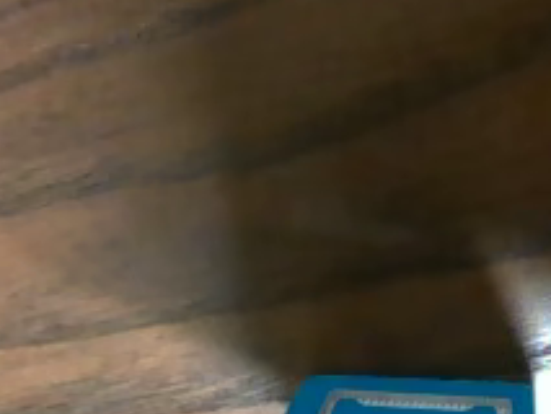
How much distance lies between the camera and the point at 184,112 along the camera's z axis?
10.7 centimetres

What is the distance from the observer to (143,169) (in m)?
0.111

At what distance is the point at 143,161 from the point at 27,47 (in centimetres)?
1.9

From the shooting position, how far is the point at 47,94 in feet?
0.366

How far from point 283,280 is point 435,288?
0.020 m

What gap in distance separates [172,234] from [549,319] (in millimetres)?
49

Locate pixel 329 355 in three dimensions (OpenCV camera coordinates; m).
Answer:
(0.007, 0.020, 0.111)

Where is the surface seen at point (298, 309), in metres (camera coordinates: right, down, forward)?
(0.003, 0.013, 0.110)

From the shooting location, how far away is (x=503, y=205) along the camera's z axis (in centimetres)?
9.8

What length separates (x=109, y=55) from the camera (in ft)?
0.352

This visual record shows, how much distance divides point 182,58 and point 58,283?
0.120ft

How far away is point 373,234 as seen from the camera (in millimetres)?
104

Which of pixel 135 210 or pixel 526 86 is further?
pixel 135 210

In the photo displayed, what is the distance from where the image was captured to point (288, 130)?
10.3 cm

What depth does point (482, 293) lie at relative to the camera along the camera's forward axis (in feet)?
0.334

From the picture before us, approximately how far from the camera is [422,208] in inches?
3.97

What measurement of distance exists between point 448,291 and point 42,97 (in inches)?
2.18

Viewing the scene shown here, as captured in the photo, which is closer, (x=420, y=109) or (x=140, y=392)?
(x=420, y=109)

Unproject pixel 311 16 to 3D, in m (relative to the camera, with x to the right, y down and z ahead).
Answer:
(0.005, -0.022, 0.098)

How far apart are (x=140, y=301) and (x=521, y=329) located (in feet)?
0.166

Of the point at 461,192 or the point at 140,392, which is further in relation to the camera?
the point at 140,392
